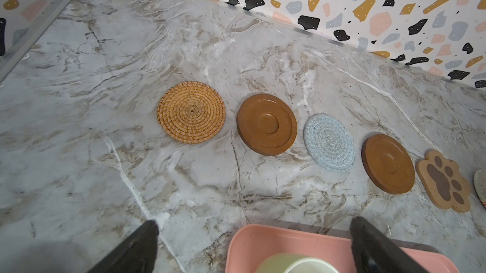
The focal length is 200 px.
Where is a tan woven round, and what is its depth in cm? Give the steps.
Position in the image: (191, 107)
Endpoints: (171, 88), (212, 137)
Apparent span = sqrt((212 - 171)^2 + (137 - 88)^2) = 64 px
Real span ≈ 10.5 cm
Depth = focal length * real span / apparent span = 200 * 10.5 / 64 = 32.8 cm
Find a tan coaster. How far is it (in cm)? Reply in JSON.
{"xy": [447, 186], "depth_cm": 39.5}
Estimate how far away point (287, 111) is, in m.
0.365
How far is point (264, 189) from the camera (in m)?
0.304
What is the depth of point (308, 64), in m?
0.449
